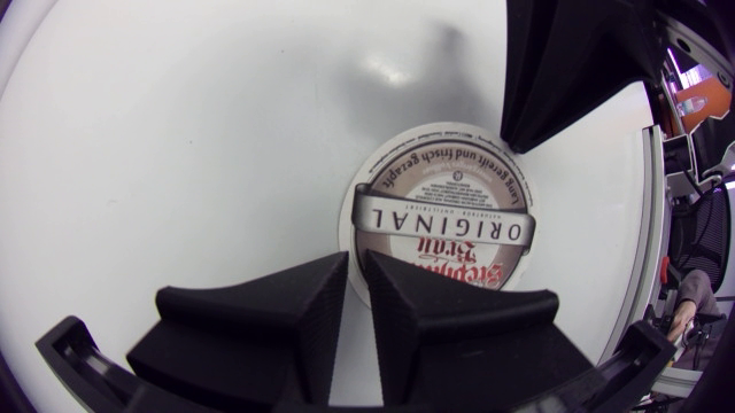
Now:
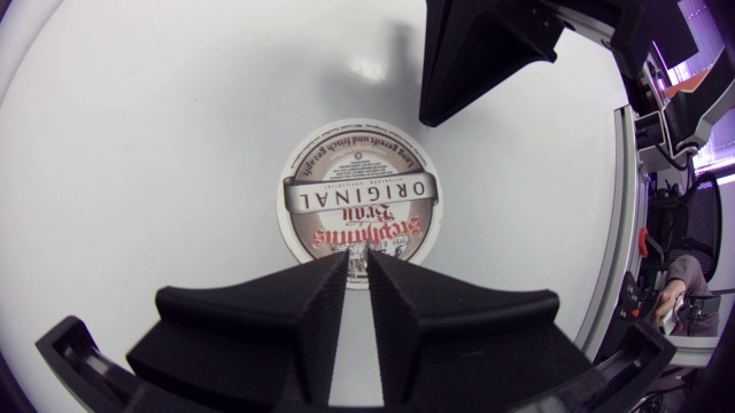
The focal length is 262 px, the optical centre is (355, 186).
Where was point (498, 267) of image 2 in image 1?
hidden
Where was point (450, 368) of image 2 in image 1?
on the gripper
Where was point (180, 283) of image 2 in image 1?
hidden
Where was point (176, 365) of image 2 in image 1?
on the gripper
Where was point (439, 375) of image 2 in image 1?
on the gripper
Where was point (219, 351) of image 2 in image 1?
on the gripper
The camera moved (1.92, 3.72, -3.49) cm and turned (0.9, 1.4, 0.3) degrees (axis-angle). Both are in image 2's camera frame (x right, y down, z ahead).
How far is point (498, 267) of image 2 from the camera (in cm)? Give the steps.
Match in image 1: hidden, so can't triangulate
Estimated depth ≈ 16.6 cm
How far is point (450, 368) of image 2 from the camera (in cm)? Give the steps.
Match in image 1: it moves with the camera, so can't triangulate
Estimated depth ≈ 4.4 cm
